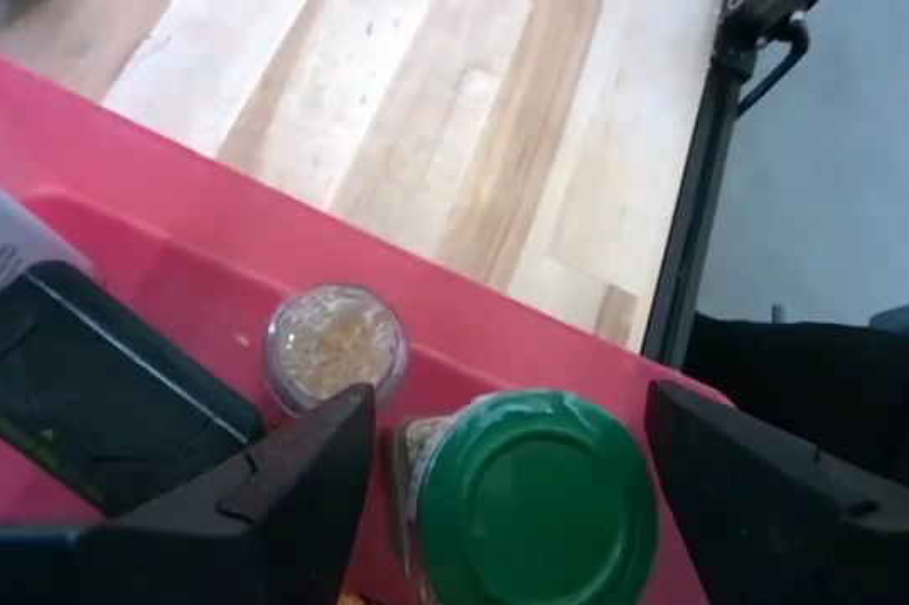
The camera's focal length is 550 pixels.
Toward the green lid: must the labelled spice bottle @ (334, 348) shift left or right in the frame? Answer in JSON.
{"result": "right"}

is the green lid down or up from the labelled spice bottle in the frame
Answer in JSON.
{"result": "down"}

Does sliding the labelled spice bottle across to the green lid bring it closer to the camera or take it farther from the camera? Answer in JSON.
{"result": "closer"}

